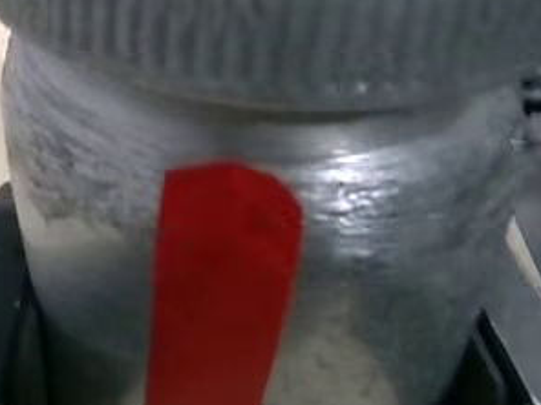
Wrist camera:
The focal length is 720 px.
| distance camera to pixel x=393, y=269 | 2.3 inches |
| the jar at x=218, y=307 distance from viewpoint | 2.2 inches |
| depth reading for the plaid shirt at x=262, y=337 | no plaid shirt visible |
